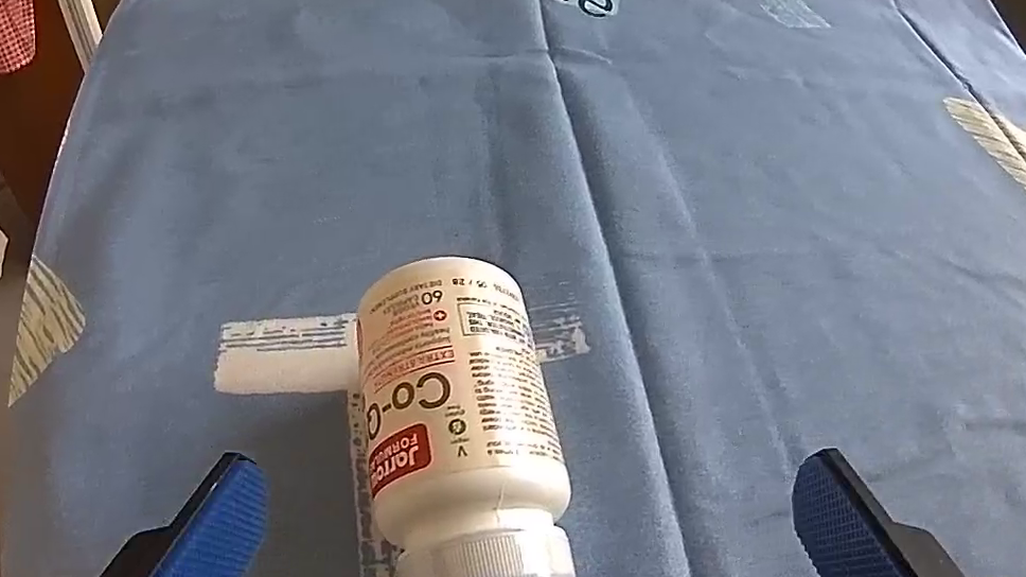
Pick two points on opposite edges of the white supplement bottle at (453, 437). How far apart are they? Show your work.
Actual size: about 4.6 cm
Edge pixels: (363, 459), (553, 414)
Size in pixels = sqrt((553 - 363)^2 + (459 - 414)^2) = 195 px
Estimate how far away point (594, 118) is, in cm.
27.6
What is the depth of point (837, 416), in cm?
19.2
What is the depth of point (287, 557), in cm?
15.9
